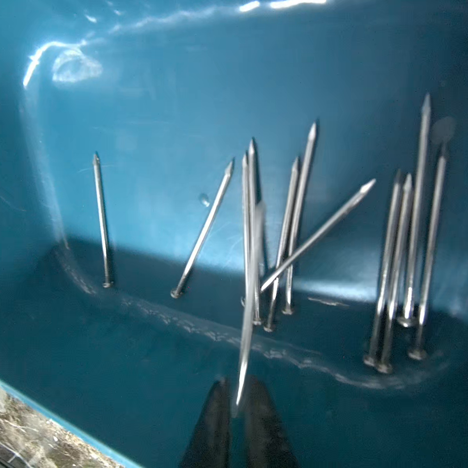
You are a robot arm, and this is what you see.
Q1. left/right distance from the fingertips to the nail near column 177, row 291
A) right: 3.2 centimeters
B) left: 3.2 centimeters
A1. B

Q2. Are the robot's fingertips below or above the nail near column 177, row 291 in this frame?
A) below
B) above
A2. A

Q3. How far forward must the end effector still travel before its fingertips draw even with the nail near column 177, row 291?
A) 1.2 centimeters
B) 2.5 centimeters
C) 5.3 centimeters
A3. C

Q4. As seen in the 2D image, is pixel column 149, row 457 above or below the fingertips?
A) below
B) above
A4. A

